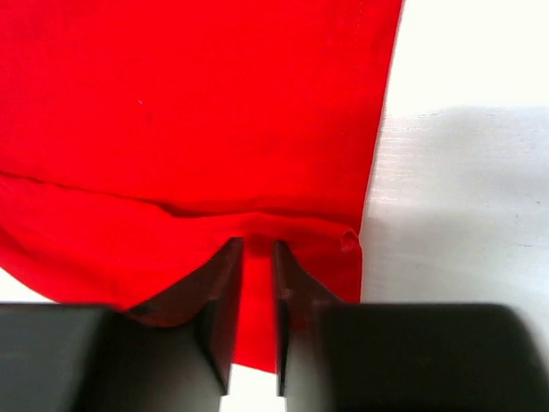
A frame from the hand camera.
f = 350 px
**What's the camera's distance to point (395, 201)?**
Its depth is about 14.9 centimeters.

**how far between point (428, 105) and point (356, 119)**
I get 2.7 centimeters.

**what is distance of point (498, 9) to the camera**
That's 11.3 centimeters.

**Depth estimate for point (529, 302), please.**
14.3 centimeters.

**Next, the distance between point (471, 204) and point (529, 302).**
~4.9 centimeters

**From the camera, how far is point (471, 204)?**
It's roughly 13.8 centimeters from the lens.

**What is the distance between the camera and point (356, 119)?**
14.2 centimeters or so.

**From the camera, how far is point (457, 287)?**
Roughly 15.2 centimeters.

